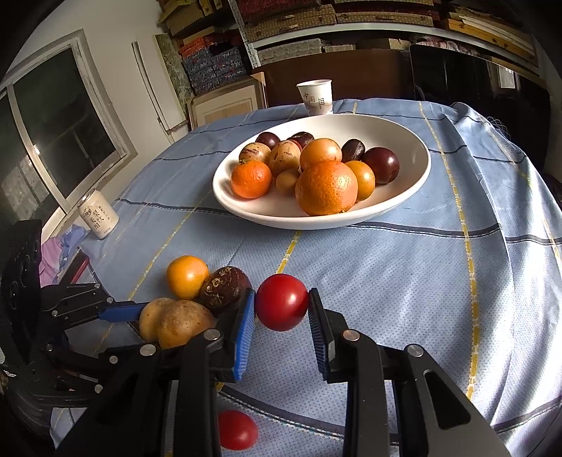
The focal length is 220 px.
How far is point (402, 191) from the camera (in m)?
0.173
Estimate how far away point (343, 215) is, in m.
0.146
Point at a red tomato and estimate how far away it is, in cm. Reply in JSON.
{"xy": [281, 297], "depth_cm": 11.1}
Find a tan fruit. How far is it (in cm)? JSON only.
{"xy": [186, 318], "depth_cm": 12.1}
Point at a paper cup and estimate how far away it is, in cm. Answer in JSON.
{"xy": [315, 92], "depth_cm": 34.9}
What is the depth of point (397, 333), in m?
0.117
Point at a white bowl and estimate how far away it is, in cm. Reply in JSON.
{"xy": [274, 210], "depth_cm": 21.5}
